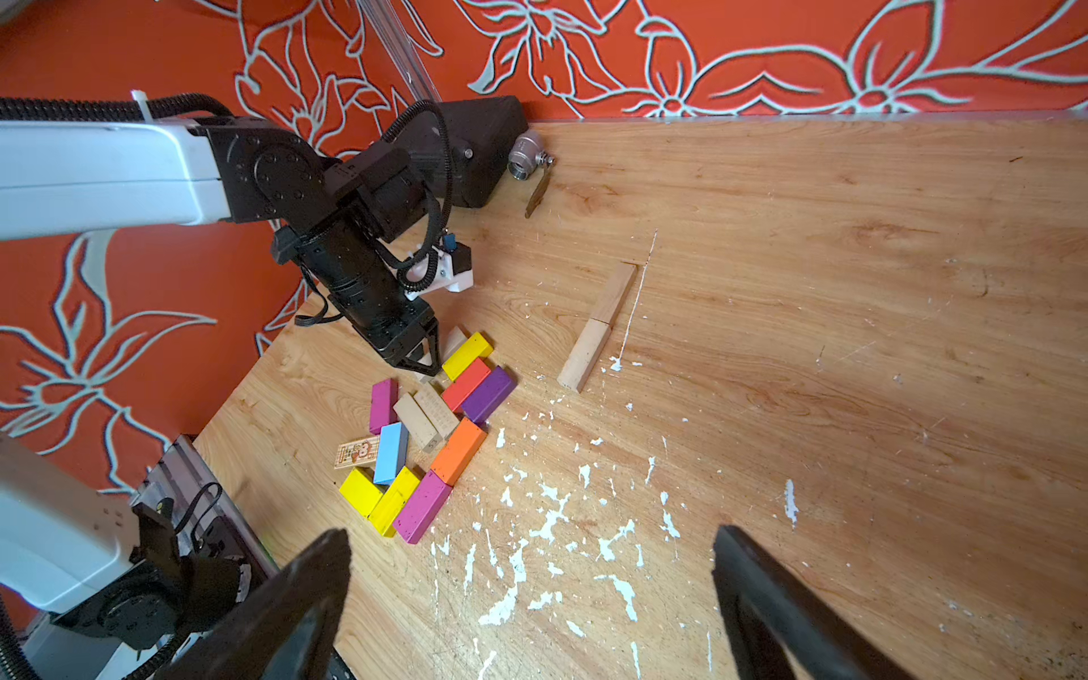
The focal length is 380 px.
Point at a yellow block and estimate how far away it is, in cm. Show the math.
Pixel: (477, 348)
Endpoints: (447, 375), (486, 339)
Size in pixels = sqrt((486 - 447)**2 + (375 - 339)**2) = 53 px
True size ~ 6.0 cm
Distance = focal length * true size / size in pixels = 380 * 6.0 / 53 = 43.0 cm
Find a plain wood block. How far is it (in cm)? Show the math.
Pixel: (579, 364)
Endpoints: (567, 387), (602, 321)
Size in pixels = sqrt((602 - 567)**2 + (387 - 321)**2) = 75 px
True size ~ 7.7 cm
Distance = focal length * true size / size in pixels = 380 * 7.7 / 75 = 39.0 cm
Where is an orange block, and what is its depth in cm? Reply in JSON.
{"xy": [466, 437], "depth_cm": 40.1}
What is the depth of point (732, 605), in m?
0.09
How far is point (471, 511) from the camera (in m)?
0.38
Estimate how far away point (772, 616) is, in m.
0.07
